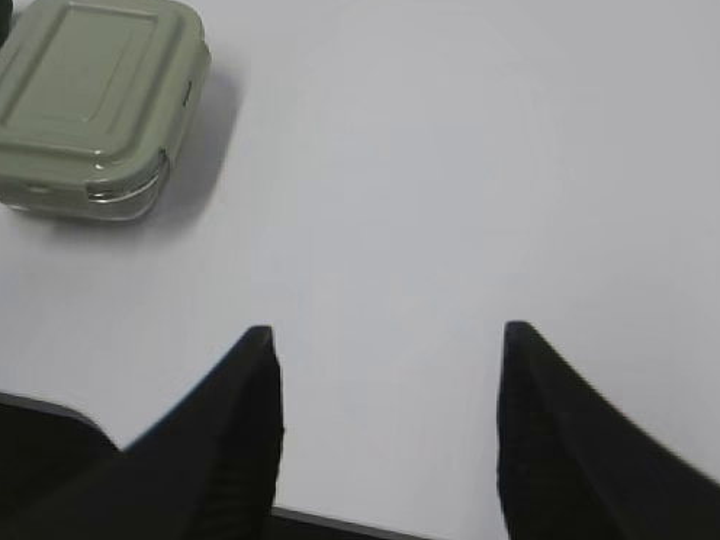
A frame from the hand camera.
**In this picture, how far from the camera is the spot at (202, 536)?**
The camera's distance to the spot at (202, 536) comes out to 7.5 cm.

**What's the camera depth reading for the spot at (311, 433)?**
The spot at (311, 433) is at a depth of 33.9 cm.

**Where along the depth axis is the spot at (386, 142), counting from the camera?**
Relative to the camera, the spot at (386, 142) sits at a depth of 43.3 cm.

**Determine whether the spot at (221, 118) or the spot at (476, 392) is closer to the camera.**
Between the spot at (221, 118) and the spot at (476, 392), the one closer to the camera is the spot at (476, 392).

